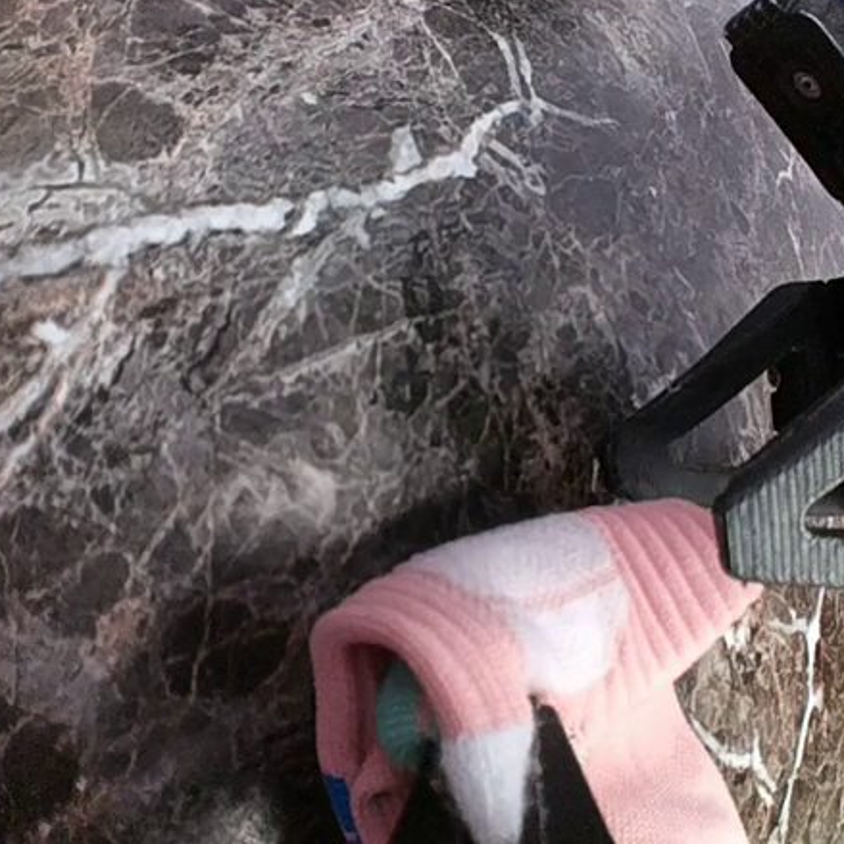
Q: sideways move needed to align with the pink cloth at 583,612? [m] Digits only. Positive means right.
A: 0.014
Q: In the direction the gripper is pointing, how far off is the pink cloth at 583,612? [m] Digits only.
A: 0.017
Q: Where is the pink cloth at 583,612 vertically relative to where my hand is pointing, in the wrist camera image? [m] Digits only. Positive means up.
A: 0.011
